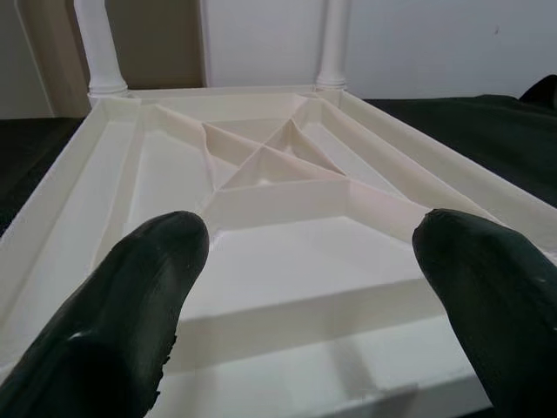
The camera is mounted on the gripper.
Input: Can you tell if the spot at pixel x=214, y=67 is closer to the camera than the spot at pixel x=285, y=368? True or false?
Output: false
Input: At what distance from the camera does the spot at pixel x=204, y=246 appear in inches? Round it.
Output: 4 inches
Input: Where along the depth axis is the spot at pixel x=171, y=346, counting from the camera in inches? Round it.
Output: 3 inches
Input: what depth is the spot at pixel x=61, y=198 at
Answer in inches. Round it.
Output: 8 inches
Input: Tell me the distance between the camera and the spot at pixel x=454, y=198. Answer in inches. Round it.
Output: 9 inches
